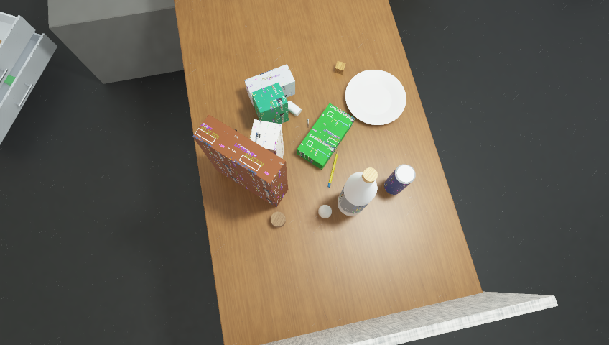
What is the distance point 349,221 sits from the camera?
42.42 inches

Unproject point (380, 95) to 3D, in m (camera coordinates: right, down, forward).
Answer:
(0.236, -0.236, 1.181)

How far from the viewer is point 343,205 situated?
1008 millimetres

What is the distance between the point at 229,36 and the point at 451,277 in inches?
38.76

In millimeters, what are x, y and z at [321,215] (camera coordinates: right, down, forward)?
(46, 117, 1052)

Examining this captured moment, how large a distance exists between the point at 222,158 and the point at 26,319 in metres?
1.52

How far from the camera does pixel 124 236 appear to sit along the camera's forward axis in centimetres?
182.7

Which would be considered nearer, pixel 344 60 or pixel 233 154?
pixel 233 154

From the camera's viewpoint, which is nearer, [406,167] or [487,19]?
[406,167]

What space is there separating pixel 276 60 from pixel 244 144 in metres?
0.47

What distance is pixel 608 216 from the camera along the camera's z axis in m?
1.90

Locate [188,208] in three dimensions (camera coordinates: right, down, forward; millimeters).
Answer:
(-566, 173, 1870)

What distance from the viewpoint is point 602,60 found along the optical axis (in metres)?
2.15

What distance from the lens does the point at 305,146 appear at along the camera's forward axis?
108.9cm

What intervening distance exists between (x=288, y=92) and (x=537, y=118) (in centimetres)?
156.8

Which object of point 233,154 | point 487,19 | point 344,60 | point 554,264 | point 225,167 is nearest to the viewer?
point 233,154

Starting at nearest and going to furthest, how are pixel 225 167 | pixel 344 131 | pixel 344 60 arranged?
pixel 225 167 → pixel 344 131 → pixel 344 60

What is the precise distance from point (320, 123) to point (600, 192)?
168.4 cm

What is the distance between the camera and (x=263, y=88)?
41.20 inches

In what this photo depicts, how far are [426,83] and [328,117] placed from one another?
118.0cm

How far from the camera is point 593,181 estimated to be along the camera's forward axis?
1.95m

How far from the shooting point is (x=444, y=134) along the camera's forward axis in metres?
2.00
